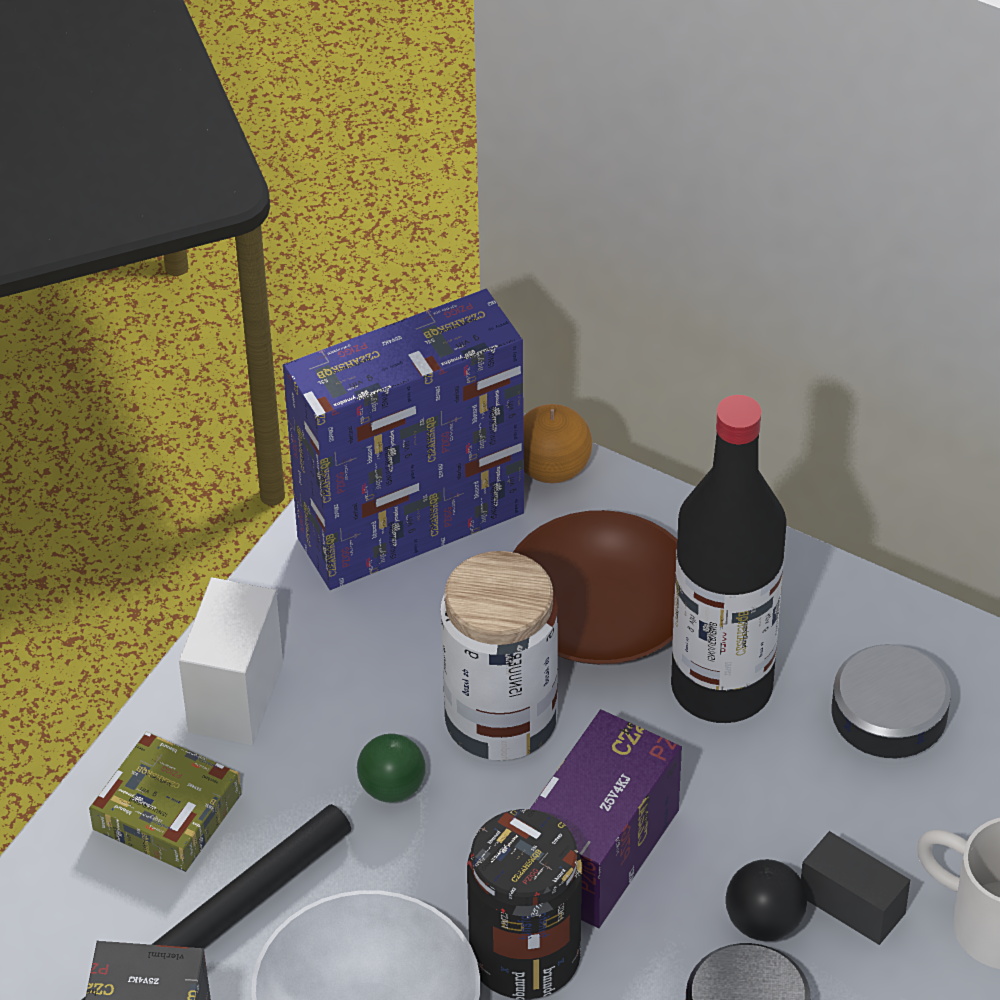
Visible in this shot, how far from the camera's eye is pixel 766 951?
238.6 cm

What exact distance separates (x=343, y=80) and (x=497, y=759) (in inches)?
76.69

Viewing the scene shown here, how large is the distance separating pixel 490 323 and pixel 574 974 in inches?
18.94

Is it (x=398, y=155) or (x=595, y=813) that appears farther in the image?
(x=398, y=155)

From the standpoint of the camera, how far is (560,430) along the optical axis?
2671 millimetres

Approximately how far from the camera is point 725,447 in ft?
7.75

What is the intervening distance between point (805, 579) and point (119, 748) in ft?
1.75

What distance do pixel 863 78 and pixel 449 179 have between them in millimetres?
1747

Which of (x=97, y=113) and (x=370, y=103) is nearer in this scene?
(x=97, y=113)

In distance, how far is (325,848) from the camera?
8.108ft

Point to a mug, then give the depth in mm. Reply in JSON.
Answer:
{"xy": [971, 887], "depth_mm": 2373}

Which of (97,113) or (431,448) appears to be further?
(97,113)

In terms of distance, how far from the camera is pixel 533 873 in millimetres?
2317

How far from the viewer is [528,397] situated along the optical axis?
2.97m

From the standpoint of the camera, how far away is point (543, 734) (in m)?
2.53

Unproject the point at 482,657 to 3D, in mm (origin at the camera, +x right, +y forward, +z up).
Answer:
(-12, 2440, -110)

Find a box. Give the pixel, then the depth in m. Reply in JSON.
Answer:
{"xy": [231, 661], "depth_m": 2.488}

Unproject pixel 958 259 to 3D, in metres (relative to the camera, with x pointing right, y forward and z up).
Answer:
(0.340, 2.578, 0.178)

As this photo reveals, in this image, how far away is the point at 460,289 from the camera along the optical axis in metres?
4.10
